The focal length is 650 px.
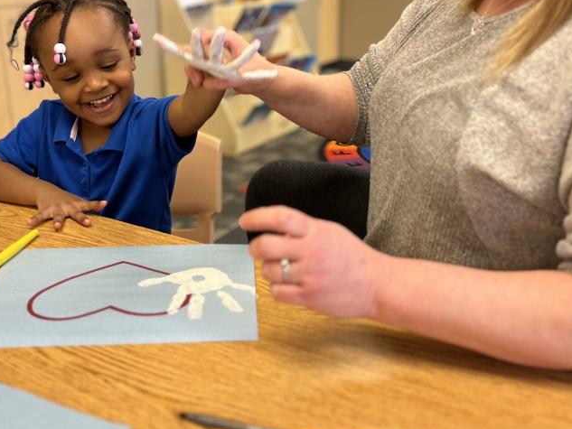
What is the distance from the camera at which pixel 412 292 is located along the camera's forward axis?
1.86 ft

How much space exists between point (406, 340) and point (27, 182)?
0.68 meters

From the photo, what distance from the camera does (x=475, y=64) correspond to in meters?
0.71

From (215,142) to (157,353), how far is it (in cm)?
74

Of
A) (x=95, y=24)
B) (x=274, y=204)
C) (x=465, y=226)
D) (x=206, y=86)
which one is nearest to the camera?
(x=465, y=226)

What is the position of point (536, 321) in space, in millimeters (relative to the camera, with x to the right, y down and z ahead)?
(201, 85, 542)

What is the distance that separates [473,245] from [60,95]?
77 centimetres

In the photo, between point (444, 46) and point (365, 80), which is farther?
point (365, 80)

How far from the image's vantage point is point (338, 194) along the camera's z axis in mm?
1208

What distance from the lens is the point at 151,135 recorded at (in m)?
1.15

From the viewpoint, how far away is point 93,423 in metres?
0.50

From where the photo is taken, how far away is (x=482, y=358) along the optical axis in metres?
0.59

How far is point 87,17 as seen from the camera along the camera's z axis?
107 cm

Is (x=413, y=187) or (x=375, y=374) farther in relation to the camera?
(x=413, y=187)

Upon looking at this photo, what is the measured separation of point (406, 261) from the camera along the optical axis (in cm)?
58

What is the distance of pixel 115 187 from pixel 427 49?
2.02 ft

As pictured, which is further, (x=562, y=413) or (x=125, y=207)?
(x=125, y=207)

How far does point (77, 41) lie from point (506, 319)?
2.71 feet

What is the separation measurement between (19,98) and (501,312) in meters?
2.90

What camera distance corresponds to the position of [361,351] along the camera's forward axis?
23.5 inches

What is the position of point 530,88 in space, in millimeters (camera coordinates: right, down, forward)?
(225, -117, 604)

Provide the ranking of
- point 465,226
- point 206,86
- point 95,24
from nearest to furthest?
1. point 465,226
2. point 206,86
3. point 95,24

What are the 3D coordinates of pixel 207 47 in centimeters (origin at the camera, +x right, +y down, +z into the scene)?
(-10, -21, 82)
